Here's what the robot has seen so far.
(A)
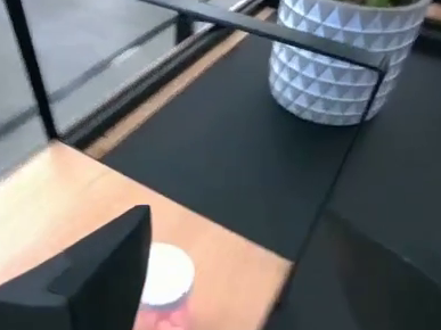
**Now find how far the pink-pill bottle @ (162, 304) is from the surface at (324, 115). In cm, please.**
28

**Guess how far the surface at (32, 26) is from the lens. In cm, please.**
218

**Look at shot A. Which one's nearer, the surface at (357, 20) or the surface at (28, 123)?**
surface at (357, 20)

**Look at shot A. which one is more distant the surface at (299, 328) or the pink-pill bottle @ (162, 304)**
surface at (299, 328)

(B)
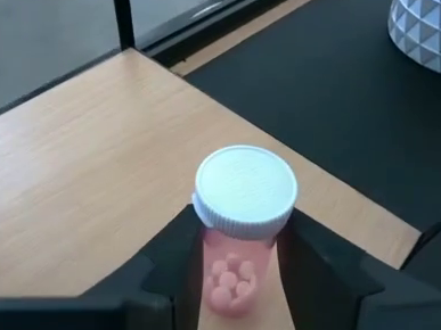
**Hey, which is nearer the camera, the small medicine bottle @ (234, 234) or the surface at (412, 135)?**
small medicine bottle @ (234, 234)

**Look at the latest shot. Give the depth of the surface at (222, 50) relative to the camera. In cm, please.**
32

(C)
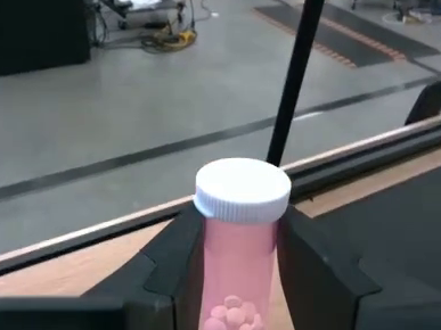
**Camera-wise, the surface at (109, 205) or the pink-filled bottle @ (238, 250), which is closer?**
pink-filled bottle @ (238, 250)

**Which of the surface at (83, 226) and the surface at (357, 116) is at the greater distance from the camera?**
surface at (357, 116)

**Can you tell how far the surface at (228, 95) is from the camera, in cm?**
213

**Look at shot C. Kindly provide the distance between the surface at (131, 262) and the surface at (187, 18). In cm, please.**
315

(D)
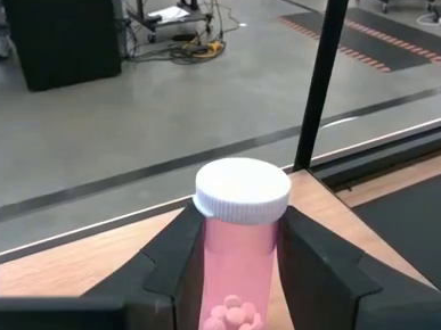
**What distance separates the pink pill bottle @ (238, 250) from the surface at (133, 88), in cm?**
227

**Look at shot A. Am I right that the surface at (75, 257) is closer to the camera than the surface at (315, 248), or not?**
Yes.

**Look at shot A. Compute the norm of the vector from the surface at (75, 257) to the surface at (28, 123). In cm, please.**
173

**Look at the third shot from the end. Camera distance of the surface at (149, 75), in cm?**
22

